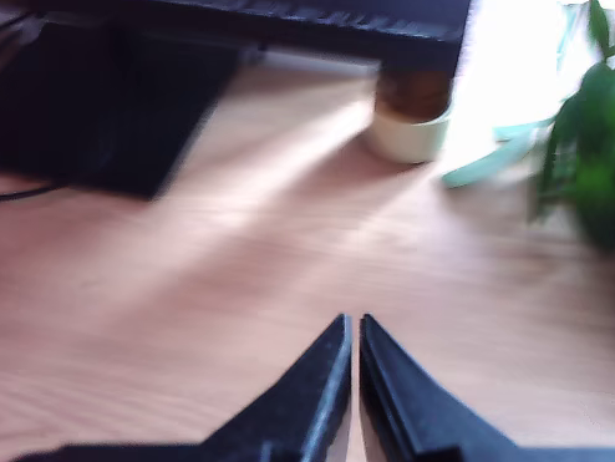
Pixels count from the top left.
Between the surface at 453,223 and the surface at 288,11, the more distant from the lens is the surface at 453,223.
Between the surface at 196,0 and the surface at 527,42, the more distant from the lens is the surface at 527,42.
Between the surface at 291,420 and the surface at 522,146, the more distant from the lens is the surface at 522,146.
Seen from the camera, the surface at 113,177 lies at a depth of 39.6 cm.
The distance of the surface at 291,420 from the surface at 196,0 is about 28.7 cm.
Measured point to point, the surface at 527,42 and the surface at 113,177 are 37.4 cm apart.
